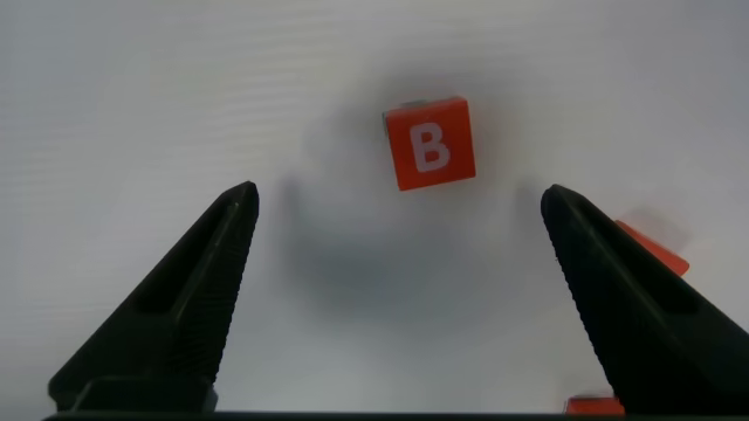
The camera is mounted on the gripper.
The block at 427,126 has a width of 0.029 m.
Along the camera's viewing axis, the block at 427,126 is 0.137 m out.
